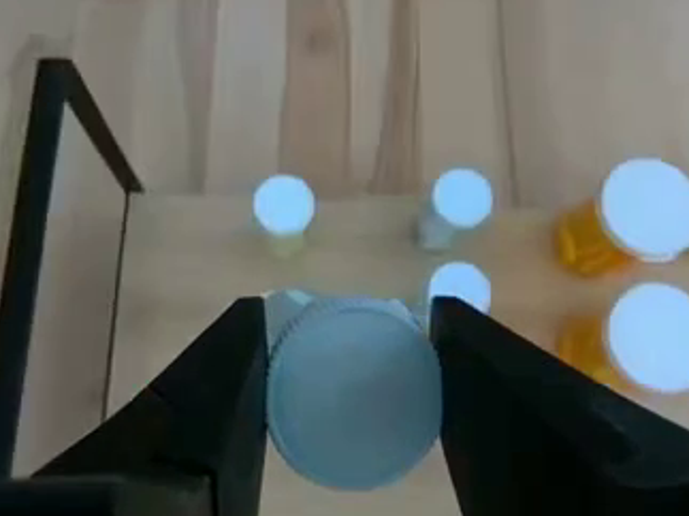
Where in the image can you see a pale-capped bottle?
[350,397]

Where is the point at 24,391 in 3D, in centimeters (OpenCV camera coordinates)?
(-9.6, 4.0, 20.4)

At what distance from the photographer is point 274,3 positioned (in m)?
0.44

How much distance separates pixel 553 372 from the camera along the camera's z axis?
3.20 inches

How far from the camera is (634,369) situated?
29.1 cm

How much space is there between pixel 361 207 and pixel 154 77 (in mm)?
162

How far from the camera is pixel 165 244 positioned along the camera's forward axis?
35.0cm

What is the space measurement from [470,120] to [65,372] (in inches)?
10.95

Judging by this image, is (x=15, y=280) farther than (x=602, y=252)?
No

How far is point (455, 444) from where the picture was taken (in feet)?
0.32

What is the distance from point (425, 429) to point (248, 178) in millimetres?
328

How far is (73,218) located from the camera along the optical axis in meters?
0.26

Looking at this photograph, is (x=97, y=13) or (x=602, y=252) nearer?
(x=602, y=252)

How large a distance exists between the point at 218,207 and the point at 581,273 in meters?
0.19

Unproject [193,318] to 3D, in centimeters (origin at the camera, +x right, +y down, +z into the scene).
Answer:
(-7.6, 3.0, 34.3)

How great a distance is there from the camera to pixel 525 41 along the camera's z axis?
1.477ft

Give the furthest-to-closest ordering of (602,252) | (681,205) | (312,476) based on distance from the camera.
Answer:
1. (602,252)
2. (681,205)
3. (312,476)

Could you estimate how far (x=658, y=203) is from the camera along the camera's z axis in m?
0.31
